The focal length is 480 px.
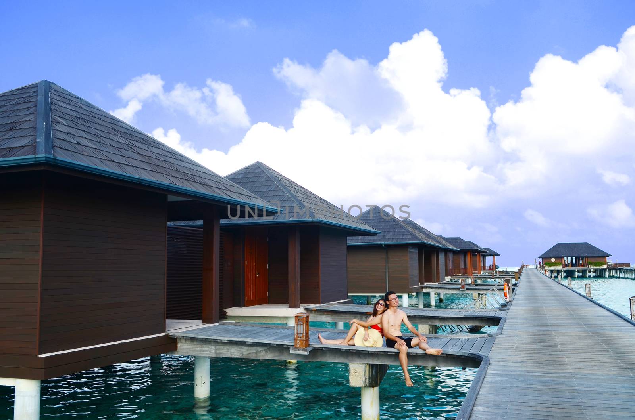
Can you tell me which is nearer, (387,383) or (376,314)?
(376,314)

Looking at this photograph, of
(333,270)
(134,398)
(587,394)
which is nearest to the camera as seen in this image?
(587,394)

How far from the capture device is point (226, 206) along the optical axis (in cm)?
1349

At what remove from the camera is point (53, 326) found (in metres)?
8.00

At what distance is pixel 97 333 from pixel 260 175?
1151 centimetres

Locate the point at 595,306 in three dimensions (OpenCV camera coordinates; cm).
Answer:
(1146, 398, 1980)

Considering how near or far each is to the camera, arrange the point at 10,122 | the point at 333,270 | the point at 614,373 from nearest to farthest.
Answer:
the point at 614,373, the point at 10,122, the point at 333,270

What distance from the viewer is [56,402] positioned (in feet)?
37.5

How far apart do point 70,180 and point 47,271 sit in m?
1.61

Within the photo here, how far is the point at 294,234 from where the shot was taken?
1599cm

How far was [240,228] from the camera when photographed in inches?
665

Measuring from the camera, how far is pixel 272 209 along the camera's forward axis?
13.1m

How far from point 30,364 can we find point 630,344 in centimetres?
1145

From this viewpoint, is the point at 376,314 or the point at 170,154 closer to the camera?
the point at 376,314

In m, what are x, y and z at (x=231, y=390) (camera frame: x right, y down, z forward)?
(-2.19, 4.61, 12.21)

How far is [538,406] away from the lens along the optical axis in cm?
597

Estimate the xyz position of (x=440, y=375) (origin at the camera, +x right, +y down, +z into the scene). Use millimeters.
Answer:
(3686, 4944, 14359)

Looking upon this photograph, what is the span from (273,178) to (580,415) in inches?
579

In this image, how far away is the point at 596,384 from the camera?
273 inches

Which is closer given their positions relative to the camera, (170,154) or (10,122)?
(10,122)

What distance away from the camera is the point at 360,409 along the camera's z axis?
425 inches

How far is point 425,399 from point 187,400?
577 cm

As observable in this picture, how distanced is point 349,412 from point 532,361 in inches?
164
